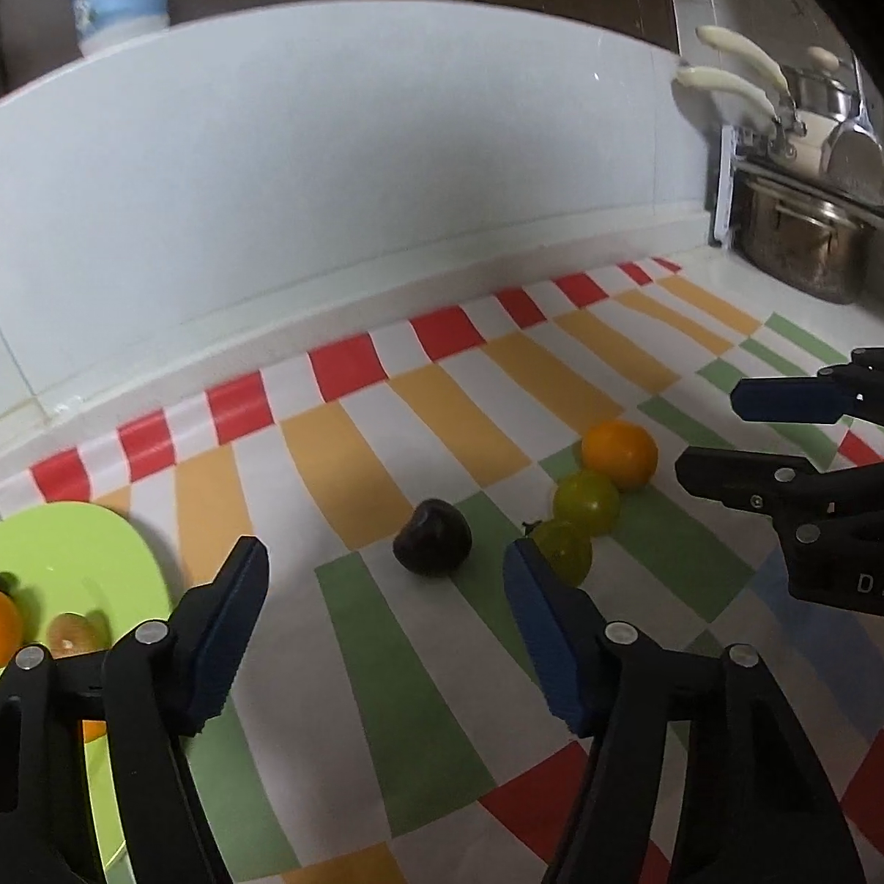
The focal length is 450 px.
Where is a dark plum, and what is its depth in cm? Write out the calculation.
Pixel: (433, 537)
Opposite edges: (413, 572), (458, 509)
Span in pixels = √((458 - 413)² + (572 - 509)²) = 77 px
Physical span ≈ 3.0 cm
Depth = focal length · physical span / span in pixels = 450 · 3.0 / 77 = 17.5 cm
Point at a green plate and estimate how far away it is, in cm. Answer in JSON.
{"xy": [47, 540], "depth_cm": 19.4}
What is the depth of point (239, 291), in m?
0.265
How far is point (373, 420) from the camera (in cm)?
25.6
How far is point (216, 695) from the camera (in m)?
0.071
